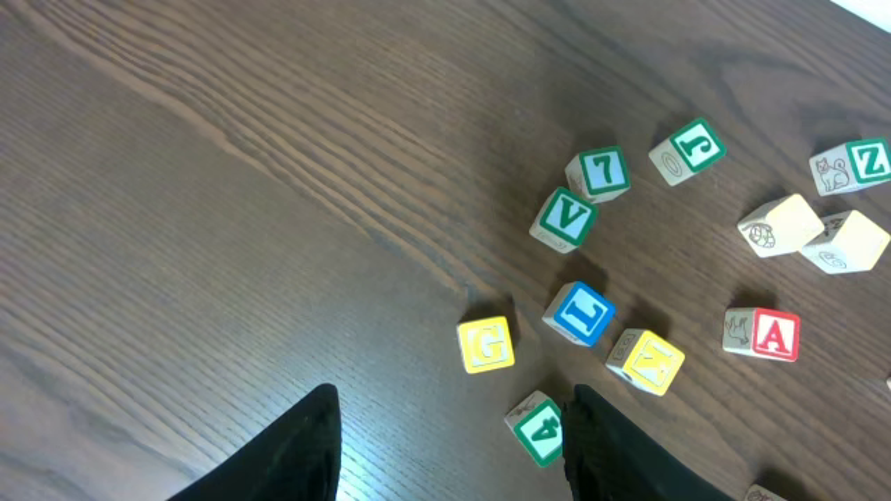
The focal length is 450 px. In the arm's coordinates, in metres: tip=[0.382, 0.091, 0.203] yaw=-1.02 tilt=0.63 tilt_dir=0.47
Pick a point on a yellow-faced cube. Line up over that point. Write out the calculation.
Yellow-faced cube: at (483, 334)
Going straight down, the gripper lands at: (428, 356)
Offset right in the picture: about 0.033 m
Offset up in the picture: about 0.015 m
Picture right, in the arm's axes = (cos(yaw), sin(yaw)) = (cos(-1.02), sin(-1.02)) = (0.523, -0.852)
Picture up, in the arm's axes = (-sin(yaw), cos(yaw)) = (0.852, 0.523)
Move = offset right * picture right + offset up * picture up = 0.033 * (0.523, -0.852) + 0.015 * (0.852, 0.523) = (0.030, -0.020) m
Target = tip + move = (0.382, 0.091) + (0.030, -0.020) = (0.412, 0.071) m
Length of the move = sqrt(0.030^2 + (-0.020)^2) = 0.036 m
Lined up before the move (within 0.02 m)? 0.036 >= 0.02, so no
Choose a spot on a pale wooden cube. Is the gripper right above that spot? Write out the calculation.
Pale wooden cube: at (845, 249)
Going straight down, the gripper lands at: (428, 356)
Offset right in the picture: about 0.270 m
Offset up in the picture: about 0.070 m
Picture right, in the arm's axes = (cos(yaw), sin(yaw)) = (cos(-1.02), sin(-1.02)) = (0.523, -0.852)
Picture up, in the arm's axes = (-sin(yaw), cos(yaw)) = (0.852, 0.523)
Move = offset right * picture right + offset up * picture up = 0.270 * (0.523, -0.852) + 0.070 * (0.852, 0.523) = (0.201, -0.193) m
Target = tip + move = (0.382, 0.091) + (0.201, -0.193) = (0.583, -0.102) m
Length of the move = sqrt(0.201^2 + (-0.193)^2) = 0.279 m
Lined up (within 0.02 m)? 0.279 >= 0.02, so no
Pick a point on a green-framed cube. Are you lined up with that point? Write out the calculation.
Green-framed cube: at (599, 176)
Going straight down, the gripper lands at: (428, 356)
Offset right in the picture: about 0.108 m
Offset up in the picture: about 0.117 m
Picture right, in the arm's axes = (cos(yaw), sin(yaw)) = (cos(-1.02), sin(-1.02)) = (0.523, -0.852)
Picture up, in the arm's axes = (-sin(yaw), cos(yaw)) = (0.852, 0.523)
Move = offset right * picture right + offset up * picture up = 0.108 * (0.523, -0.852) + 0.117 * (0.852, 0.523) = (0.156, -0.031) m
Target = tip + move = (0.382, 0.091) + (0.156, -0.031) = (0.538, 0.060) m
Length of the move = sqrt(0.156^2 + (-0.031)^2) = 0.159 m
Lined up (within 0.02 m)? 0.159 >= 0.02, so no
